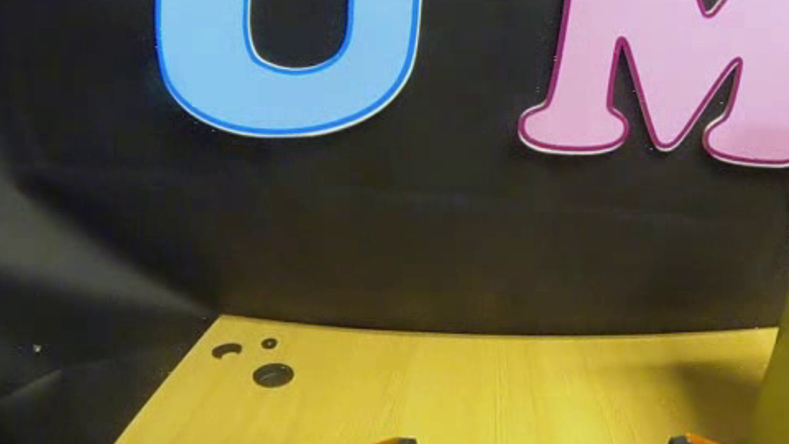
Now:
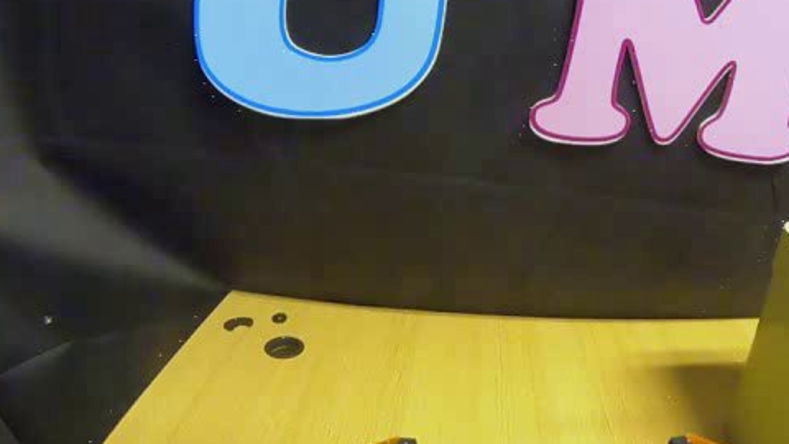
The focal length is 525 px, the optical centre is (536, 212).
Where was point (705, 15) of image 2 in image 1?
[706, 9]
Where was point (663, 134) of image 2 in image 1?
[665, 139]
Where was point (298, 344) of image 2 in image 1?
[288, 371]
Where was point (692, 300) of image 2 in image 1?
[703, 312]
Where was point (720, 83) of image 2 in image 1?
[725, 81]
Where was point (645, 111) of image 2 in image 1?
[644, 114]
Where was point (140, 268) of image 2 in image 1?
[125, 295]
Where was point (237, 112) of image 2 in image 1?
[208, 132]
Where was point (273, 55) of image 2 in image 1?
[240, 70]
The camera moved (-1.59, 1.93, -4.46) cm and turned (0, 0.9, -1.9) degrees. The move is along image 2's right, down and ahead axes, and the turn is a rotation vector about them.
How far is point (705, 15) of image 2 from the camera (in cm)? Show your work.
Same point in image 1: (706, 9)
Lens distortion: too large to triangulate
Depth by eye ~ 53.6 cm
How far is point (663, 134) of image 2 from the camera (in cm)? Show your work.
Same point in image 1: (665, 139)
Lens distortion: too large to triangulate
Depth by eye ~ 59.8 cm
